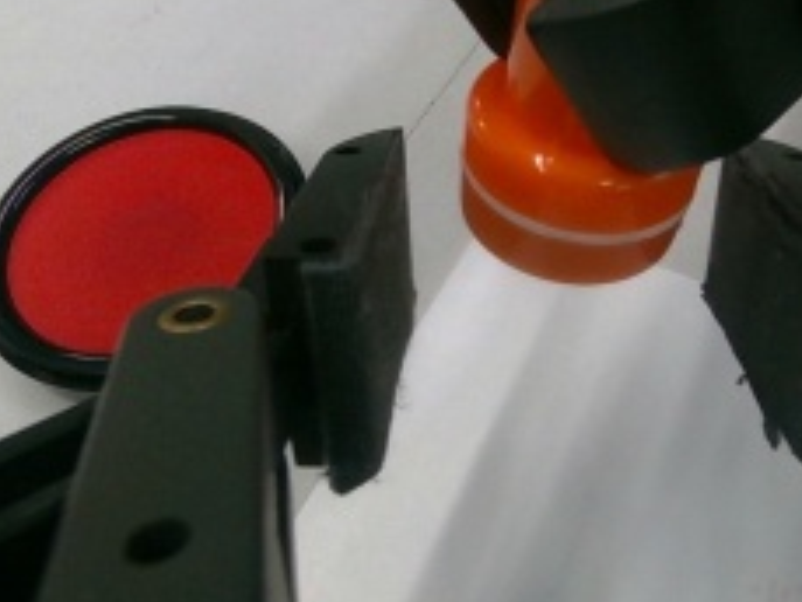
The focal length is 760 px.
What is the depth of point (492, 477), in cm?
14.3
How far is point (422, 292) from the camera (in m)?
0.164
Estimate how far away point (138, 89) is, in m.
0.196
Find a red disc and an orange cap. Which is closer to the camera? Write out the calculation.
Red disc: pixel (148, 222), depth: about 15.9 cm
Orange cap: pixel (576, 218), depth: about 8.4 cm
Compare the depths: 8.4 < 15.9
Closer to the camera: orange cap
